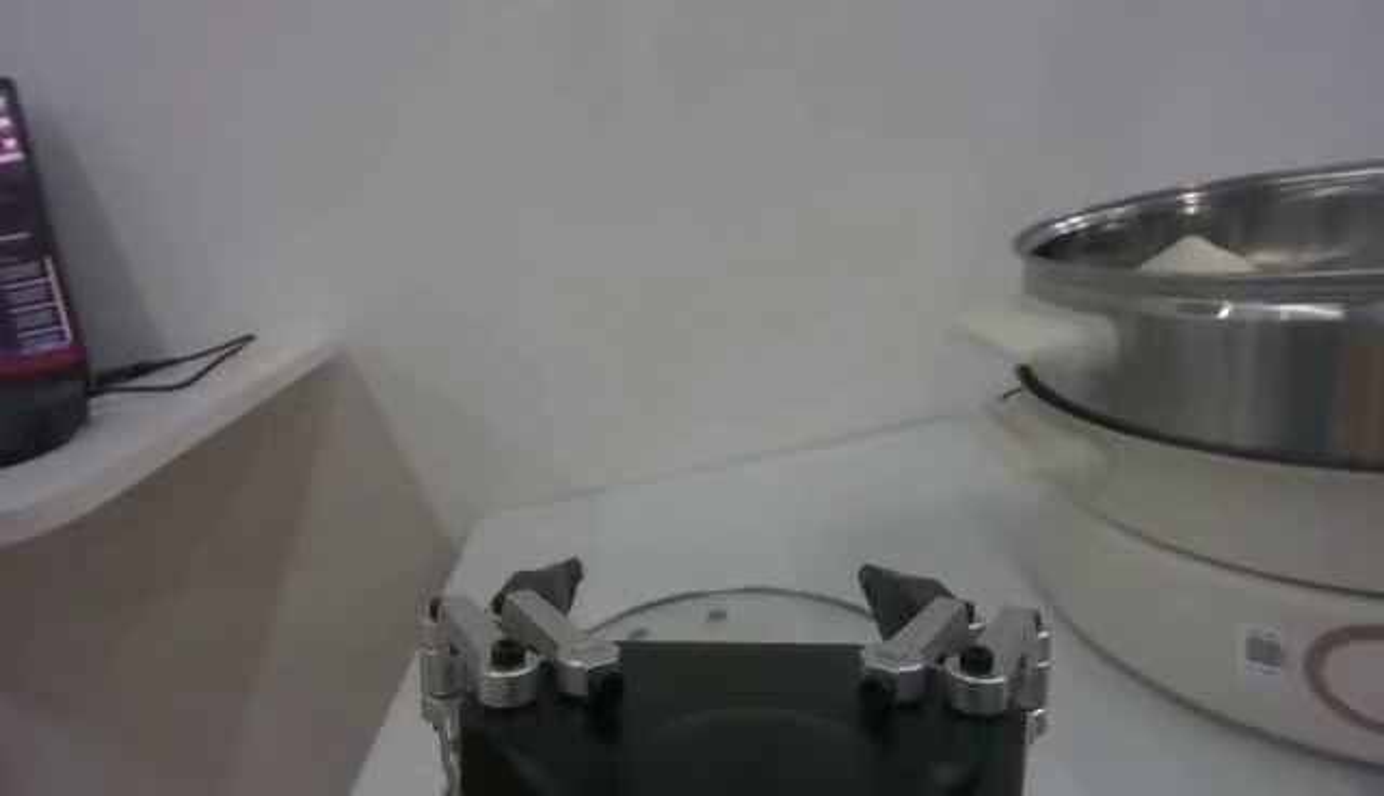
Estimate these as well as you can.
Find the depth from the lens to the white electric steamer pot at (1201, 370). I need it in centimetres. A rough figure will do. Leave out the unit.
29
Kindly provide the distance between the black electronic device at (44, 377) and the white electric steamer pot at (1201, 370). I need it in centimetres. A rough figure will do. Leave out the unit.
81
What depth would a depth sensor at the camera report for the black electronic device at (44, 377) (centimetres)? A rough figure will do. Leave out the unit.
59
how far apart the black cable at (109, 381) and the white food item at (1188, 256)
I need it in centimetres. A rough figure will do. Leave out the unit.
83
